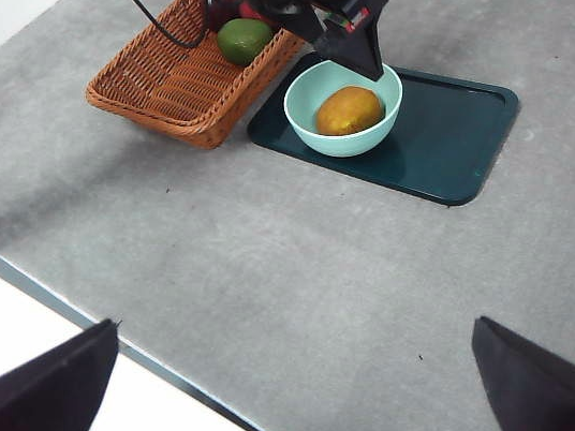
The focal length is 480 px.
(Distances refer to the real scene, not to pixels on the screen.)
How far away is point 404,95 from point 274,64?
0.16 meters

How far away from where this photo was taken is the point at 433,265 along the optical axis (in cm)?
42.5

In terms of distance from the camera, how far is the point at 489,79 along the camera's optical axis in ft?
1.77

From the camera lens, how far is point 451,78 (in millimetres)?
544

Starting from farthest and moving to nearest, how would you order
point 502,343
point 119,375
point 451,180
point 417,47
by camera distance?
point 417,47 > point 451,180 > point 119,375 > point 502,343

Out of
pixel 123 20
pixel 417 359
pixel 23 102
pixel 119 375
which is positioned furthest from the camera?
pixel 123 20

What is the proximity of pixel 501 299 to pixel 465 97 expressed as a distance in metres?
0.24

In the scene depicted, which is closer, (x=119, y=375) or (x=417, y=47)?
(x=119, y=375)

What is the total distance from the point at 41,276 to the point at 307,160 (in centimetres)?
30.4

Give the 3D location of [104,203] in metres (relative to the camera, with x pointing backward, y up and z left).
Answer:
(-0.551, 0.014, 0.206)

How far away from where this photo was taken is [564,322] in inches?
14.74

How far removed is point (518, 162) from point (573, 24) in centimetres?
22.5

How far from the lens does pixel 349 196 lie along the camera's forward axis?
19.20 inches

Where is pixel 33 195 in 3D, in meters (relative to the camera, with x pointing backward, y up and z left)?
(-0.582, 0.024, 0.301)

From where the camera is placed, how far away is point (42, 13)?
843 mm

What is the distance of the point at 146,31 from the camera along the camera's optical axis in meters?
0.61

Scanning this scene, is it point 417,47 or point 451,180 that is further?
point 417,47

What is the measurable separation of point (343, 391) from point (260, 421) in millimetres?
69

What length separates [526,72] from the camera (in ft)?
1.75

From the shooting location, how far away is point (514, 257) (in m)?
0.41

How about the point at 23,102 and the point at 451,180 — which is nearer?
the point at 451,180

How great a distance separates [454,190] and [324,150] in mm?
133

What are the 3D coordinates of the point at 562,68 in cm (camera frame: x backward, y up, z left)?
(-52.6, 16.1, -30.0)
